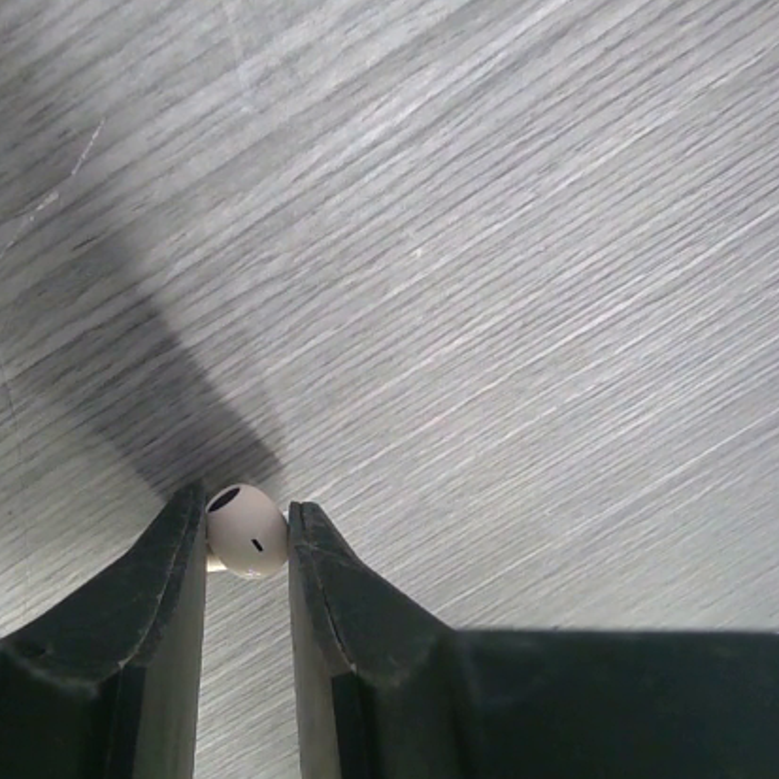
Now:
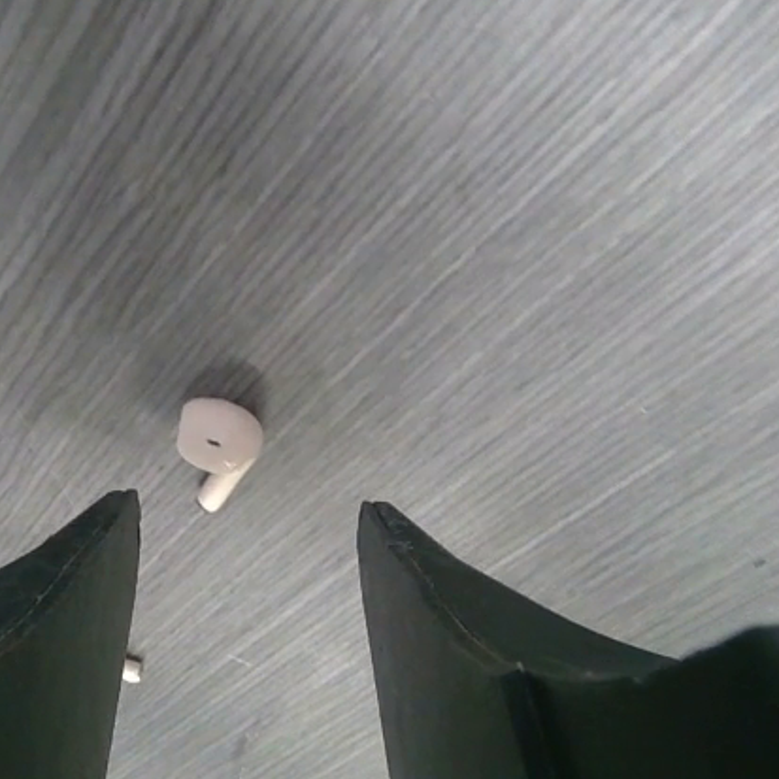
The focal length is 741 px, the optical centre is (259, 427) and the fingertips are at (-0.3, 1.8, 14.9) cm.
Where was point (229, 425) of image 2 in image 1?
[265, 519]
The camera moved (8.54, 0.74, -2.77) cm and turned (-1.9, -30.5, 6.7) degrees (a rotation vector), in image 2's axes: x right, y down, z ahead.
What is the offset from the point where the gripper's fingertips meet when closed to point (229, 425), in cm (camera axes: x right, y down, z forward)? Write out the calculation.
In image 1: (265, 519)
Lens distortion: small
Corrected for the turn = (265, 519) rotated by (1.9, 30.5, -6.7) degrees = (714, 479)
Disparity in x = 714 − 229 = 485 px
Pixels from centre = 714 − 259 = 455 px
Depth = (focal length × move right − pixels from centre × move ahead) / disparity = (741 × 8.54 − 455 × (-2.77)) / 485 = (6328.14 − (-1260.35)) / 485 = 7588.49 / 485 = 15.6 cm
Right of the camera = (x − centre x) × depth / focal length = (229 − 259) × 15.6 / 741 = -0.6 cm
Down from the camera = (y − centre y) × depth / focal length = (425 − 427) × 15.6 / 741 = 0.0 cm
Offset = (right, down, depth) − fingertips = (-0.6, 0.0, 15.6) − (-0.3, 1.8, 14.9) = (-0.3, -1.8, 0.7) cm
Between the fingers? no
